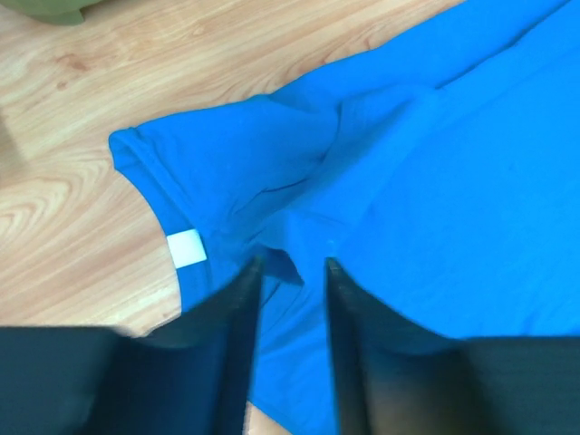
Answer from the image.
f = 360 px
In millimeters, what is the displacement from the camera's optical center to the small white tag? Use the axes x right, y up, z backward.
(-85, -21, -275)
